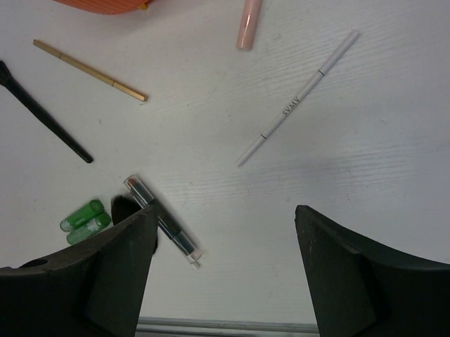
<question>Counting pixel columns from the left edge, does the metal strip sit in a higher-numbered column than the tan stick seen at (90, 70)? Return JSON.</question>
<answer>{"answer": "yes"}</answer>
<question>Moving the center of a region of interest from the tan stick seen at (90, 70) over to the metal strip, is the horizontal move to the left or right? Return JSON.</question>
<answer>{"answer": "right"}</answer>
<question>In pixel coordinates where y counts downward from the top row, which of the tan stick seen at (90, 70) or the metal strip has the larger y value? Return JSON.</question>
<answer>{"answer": "the metal strip"}</answer>
